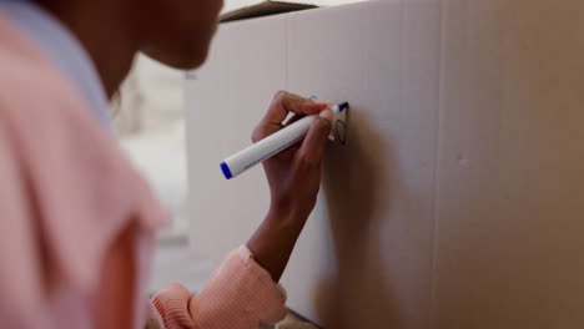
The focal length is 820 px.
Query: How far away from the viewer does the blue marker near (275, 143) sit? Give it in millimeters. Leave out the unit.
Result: 696
